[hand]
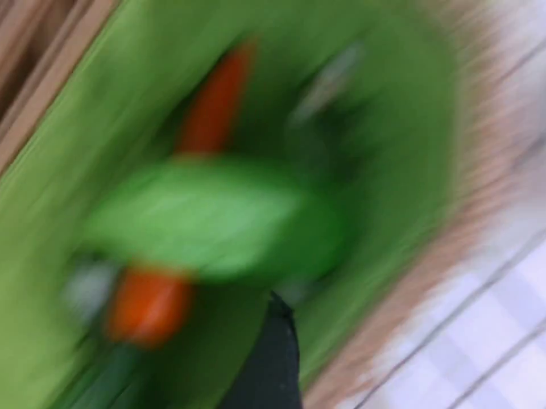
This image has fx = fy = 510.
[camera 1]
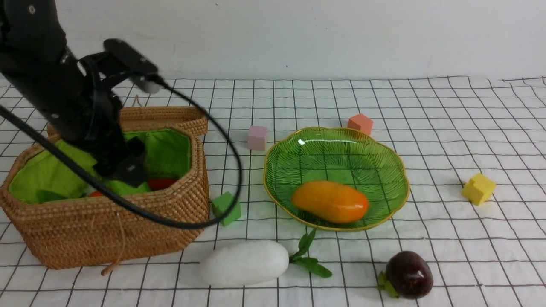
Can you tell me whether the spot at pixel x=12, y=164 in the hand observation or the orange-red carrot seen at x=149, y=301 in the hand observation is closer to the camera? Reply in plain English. Of the spot at pixel x=12, y=164 in the hand observation and the orange-red carrot seen at x=149, y=301 in the hand observation, the lower depth value goes to the spot at pixel x=12, y=164 in the hand observation.
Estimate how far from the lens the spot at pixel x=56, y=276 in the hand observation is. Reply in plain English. The spot at pixel x=56, y=276 in the hand observation lies at roughly 25.9 cm from the camera.
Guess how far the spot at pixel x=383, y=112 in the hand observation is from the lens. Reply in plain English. The camera depth at the spot at pixel x=383, y=112 in the hand observation is 20.7 cm.
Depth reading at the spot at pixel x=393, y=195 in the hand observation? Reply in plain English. The range from the camera to the spot at pixel x=393, y=195 in the hand observation is 19.9 cm.
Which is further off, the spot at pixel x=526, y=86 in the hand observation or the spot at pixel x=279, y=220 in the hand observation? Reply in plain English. Measured from the camera, the farther of the spot at pixel x=526, y=86 in the hand observation and the spot at pixel x=279, y=220 in the hand observation is the spot at pixel x=526, y=86 in the hand observation.
